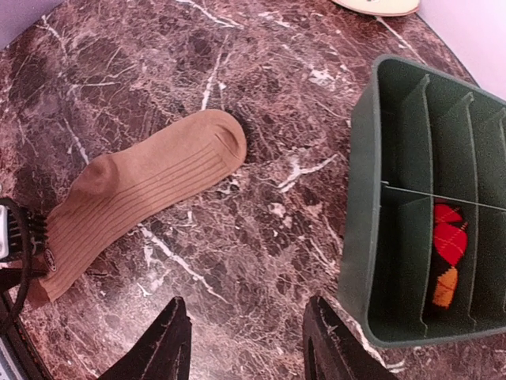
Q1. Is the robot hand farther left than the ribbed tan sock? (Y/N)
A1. N

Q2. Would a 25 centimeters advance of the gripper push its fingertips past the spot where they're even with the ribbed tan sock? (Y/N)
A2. Y

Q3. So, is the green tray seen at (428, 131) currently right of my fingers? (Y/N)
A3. Y

